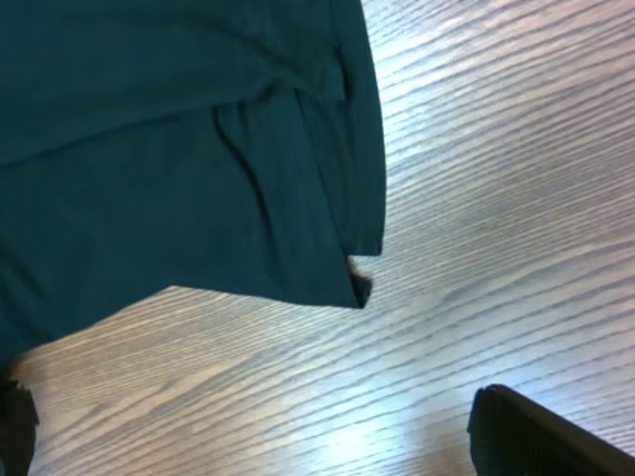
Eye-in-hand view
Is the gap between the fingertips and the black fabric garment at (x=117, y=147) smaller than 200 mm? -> no
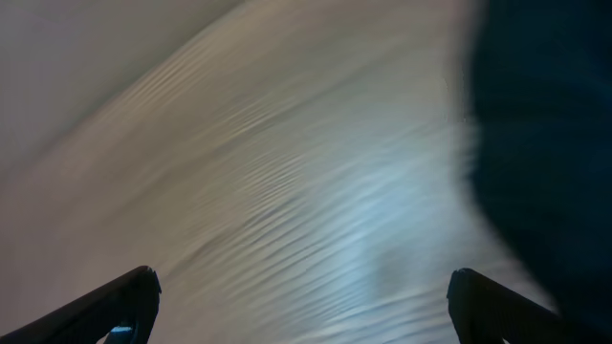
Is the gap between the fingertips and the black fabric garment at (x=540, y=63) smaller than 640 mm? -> yes
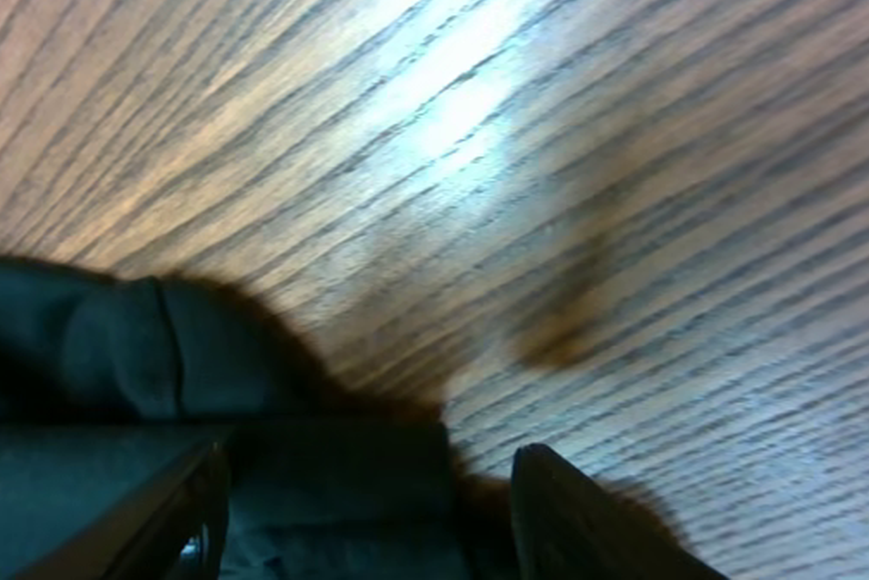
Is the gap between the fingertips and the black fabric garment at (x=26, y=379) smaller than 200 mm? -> yes
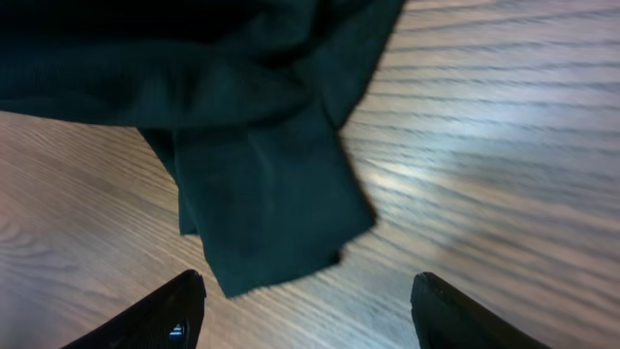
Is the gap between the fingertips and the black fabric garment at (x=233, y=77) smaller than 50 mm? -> no
